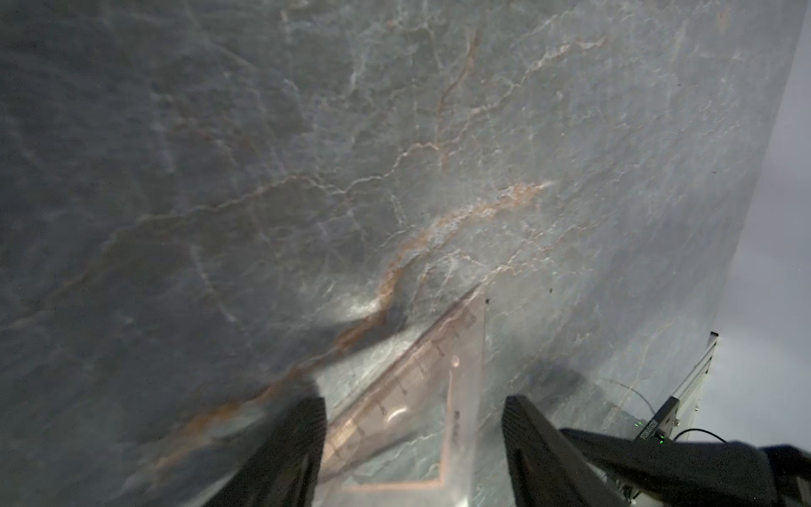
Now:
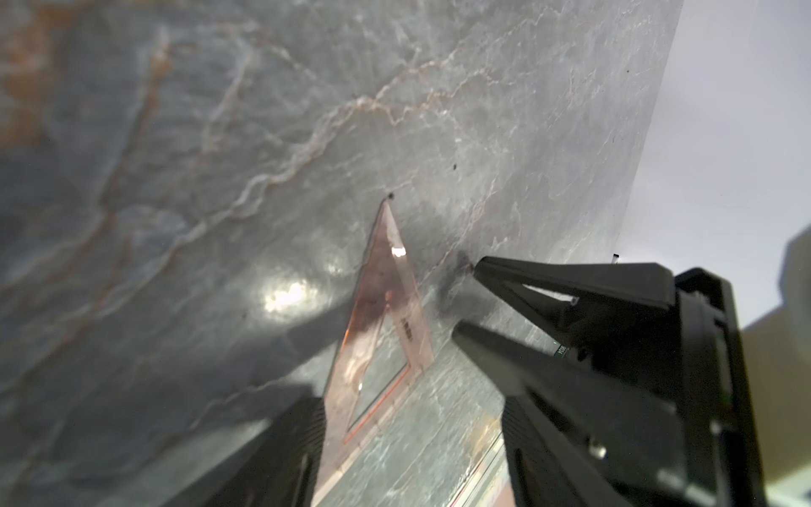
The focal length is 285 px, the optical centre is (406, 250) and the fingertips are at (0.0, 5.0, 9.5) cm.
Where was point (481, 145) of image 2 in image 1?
[571, 271]
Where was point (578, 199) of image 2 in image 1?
[661, 290]
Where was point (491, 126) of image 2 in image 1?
[579, 257]
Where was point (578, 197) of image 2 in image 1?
[660, 289]
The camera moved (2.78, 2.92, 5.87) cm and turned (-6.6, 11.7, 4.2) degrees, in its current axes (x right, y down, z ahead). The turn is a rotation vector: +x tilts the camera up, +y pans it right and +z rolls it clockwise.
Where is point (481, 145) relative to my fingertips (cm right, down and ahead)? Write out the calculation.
Match in image 1: (571, 271)
Lens distortion: small, but non-square pixels can throw off triangulation
Estimated depth ≈ 12.7 cm
Right of the camera ≈ 3.3 cm
Down from the camera ≈ -4.3 cm
Offset = (right, down, depth) − fingertips = (3.3, -4.3, 12.7) − (0.0, 5.0, 9.5) = (3.3, -9.3, 3.2) cm
If I closed now, would that point be between the fingertips? no
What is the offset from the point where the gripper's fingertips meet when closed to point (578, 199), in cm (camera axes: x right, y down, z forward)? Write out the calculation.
Match in image 1: (661, 290)
Lens distortion: small, but non-square pixels can throw off triangulation
Estimated depth ≈ 25.5 cm
Right of the camera ≈ 15.4 cm
Down from the camera ≈ -4.3 cm
Offset = (right, down, depth) − fingertips = (15.4, -4.3, 25.5) − (0.0, 5.0, 9.5) = (15.4, -9.3, 16.0) cm
If I closed now, would that point be between the fingertips? no
